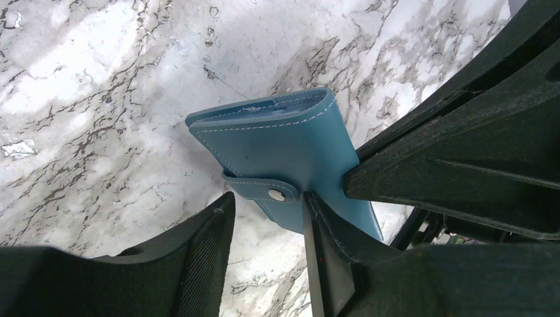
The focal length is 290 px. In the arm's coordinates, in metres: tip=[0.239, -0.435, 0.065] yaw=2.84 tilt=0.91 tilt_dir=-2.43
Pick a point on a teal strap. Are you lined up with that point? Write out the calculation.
Teal strap: pixel (253, 188)
Where the gripper would land if it went straight down: (268, 197)
Error right in the image ≈ -0.004 m
Error up in the image ≈ 0.004 m
Image right, in the arm's axes = (cos(yaw), sin(yaw)) = (cos(2.84), sin(2.84)) = (-0.955, 0.297)
Image up, in the arm's axes = (-sin(yaw), cos(yaw)) = (-0.297, -0.955)
Move = error right · image right + error up · image up = -0.004 · (-0.955, 0.297) + 0.004 · (-0.297, -0.955) = (0.003, -0.005) m
New position = tip + move = (0.239, -0.435) + (0.003, -0.005) = (0.242, -0.440) m
Length of the move = √(0.003² + (-0.005)²) = 0.006 m
Lined up (within 0.02 m)? 0.006 < 0.02, so yes
